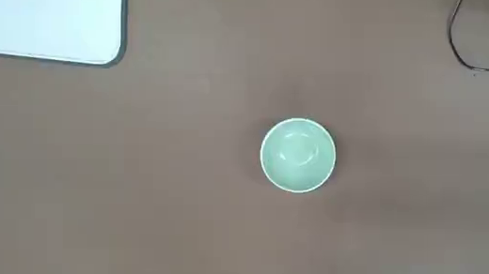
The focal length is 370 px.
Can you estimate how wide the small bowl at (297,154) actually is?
4.9in.

